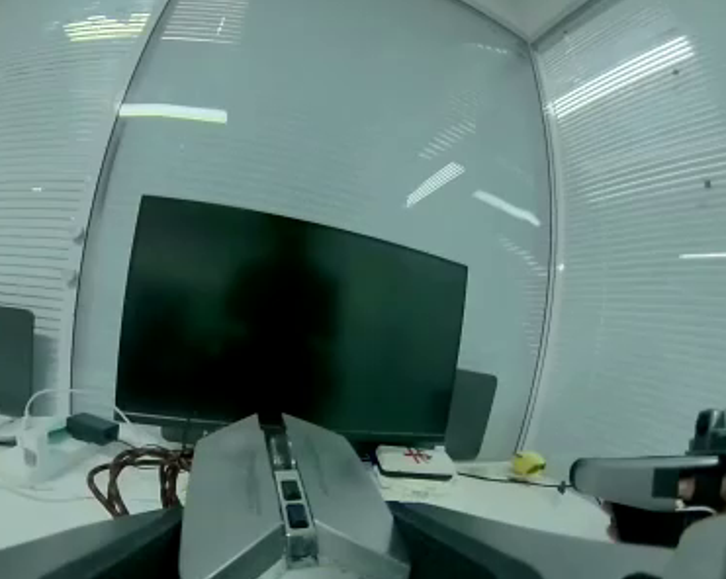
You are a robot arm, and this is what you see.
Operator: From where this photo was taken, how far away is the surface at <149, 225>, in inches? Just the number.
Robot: 15.1
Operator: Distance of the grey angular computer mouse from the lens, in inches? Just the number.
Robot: 2.6
